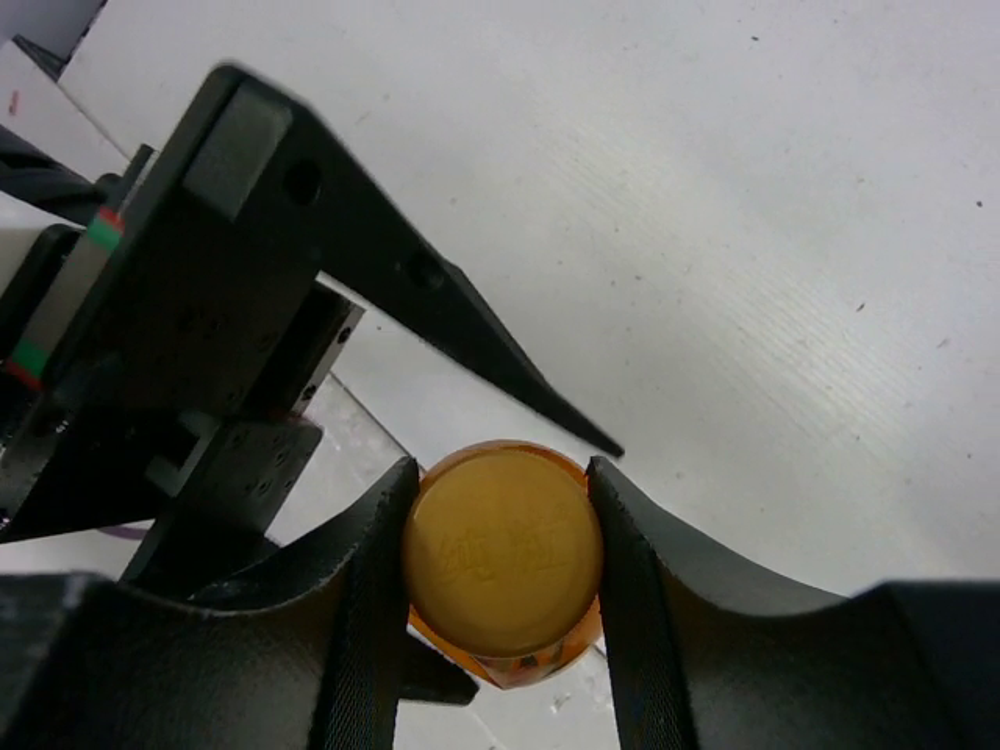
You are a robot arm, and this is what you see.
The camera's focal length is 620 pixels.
[request] Am I right that the orange bottle seen at (502, 538) is wider than 0.02 metres?
[reply] yes
